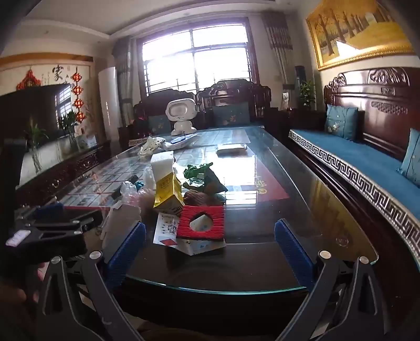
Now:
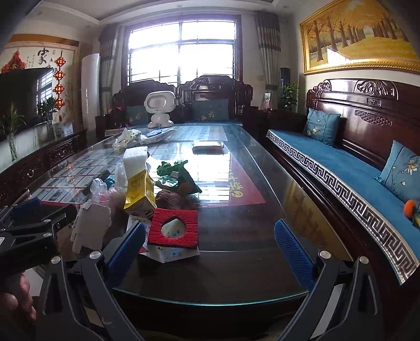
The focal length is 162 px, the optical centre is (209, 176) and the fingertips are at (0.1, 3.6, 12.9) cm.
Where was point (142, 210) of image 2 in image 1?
[171, 208]
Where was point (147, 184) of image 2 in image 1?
[175, 185]
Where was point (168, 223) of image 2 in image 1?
[196, 219]
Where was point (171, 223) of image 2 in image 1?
[199, 219]
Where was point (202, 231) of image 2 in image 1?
[229, 225]
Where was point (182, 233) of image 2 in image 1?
[209, 227]
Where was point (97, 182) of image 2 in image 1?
[127, 184]
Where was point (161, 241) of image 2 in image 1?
[189, 235]
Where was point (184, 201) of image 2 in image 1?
[211, 200]
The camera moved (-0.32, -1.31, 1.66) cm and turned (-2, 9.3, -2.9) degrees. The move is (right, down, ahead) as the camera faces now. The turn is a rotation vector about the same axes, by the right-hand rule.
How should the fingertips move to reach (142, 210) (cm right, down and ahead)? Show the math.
Same point in image 1: (171, 208)
Lens distortion: small
With the camera's turn undone = (171, 208) rotated by (2, -9.3, 2.9) degrees = (141, 201)
Disparity in y = 201 − 210 = -9 px, too small to triangulate
Depth by eye ≈ 23.3 cm
Right of the camera ≈ -10.4 cm
Down from the camera ≈ 5.3 cm
Offset = (right, down, depth) − fingertips = (-10.4, 5.3, 23.3) − (0.1, 3.6, 12.9) = (-10.5, 1.7, 10.4) cm
If I closed now, would that point be between the fingertips? no
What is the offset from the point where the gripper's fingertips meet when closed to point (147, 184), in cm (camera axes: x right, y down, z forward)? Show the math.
Same point in image 1: (175, 185)
Lens distortion: small
With the camera's turn undone = (175, 185) rotated by (2, -9.3, 2.9) degrees = (146, 177)
Disparity in y = 177 − 184 = -7 px, too small to triangulate
Depth by eye ≈ 27.0 cm
Right of the camera ≈ -10.9 cm
Down from the camera ≈ 1.5 cm
Offset = (right, down, depth) − fingertips = (-10.9, 1.5, 27.0) − (0.1, 3.6, 12.9) = (-11.0, -2.1, 14.1) cm
If I closed now, would that point be between the fingertips? no
